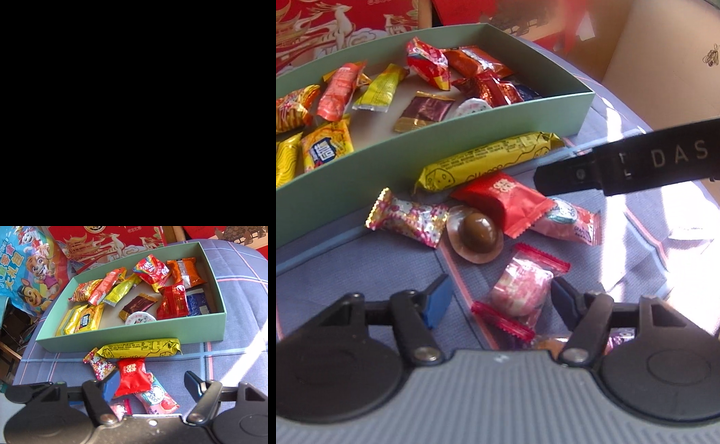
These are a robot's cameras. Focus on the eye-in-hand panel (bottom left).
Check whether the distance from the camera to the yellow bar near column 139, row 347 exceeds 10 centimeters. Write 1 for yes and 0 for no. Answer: 1
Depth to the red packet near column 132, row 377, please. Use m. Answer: Somewhere near 0.198 meters.
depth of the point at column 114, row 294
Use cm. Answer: It's roughly 31.0 centimeters from the lens.
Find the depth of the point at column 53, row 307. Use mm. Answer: Estimated at 364 millimeters.
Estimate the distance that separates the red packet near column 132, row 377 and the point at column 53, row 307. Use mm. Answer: I get 302 millimeters.
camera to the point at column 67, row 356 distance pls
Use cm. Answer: The camera is 31.3 centimeters from the point at column 67, row 356.
